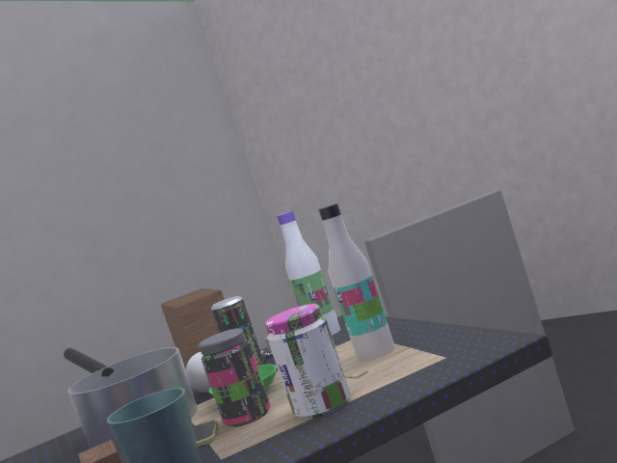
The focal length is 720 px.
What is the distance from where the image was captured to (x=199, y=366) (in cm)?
113.8

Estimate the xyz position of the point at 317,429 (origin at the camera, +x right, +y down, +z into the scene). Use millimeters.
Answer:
(11, 232, 841)

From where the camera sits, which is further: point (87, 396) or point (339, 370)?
point (87, 396)

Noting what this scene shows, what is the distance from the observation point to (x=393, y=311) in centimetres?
233.1

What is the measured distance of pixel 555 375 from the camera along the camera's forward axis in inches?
101.27

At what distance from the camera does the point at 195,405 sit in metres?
1.080

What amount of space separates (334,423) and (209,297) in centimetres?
179.2

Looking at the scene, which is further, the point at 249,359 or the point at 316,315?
the point at 249,359

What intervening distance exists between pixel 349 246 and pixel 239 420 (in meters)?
0.290

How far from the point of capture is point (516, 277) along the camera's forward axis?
2528 mm

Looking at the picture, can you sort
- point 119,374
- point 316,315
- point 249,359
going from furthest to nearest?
point 119,374, point 249,359, point 316,315

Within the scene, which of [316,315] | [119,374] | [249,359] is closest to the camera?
[316,315]

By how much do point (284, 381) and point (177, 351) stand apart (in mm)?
248

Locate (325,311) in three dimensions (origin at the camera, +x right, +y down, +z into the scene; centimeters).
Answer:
(3.0, 14.2, 127.9)

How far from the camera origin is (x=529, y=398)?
252.3 centimetres

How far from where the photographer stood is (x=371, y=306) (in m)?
1.043

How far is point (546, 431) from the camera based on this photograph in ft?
8.343

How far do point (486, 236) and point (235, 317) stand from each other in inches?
60.94

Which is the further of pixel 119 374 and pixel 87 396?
pixel 119 374

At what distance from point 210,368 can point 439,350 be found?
1.022 ft

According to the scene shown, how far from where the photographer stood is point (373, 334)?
104.3 centimetres

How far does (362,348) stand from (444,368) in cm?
17.0

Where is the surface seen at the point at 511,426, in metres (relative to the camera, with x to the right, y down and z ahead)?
(0.700, 0.674, 2.486)
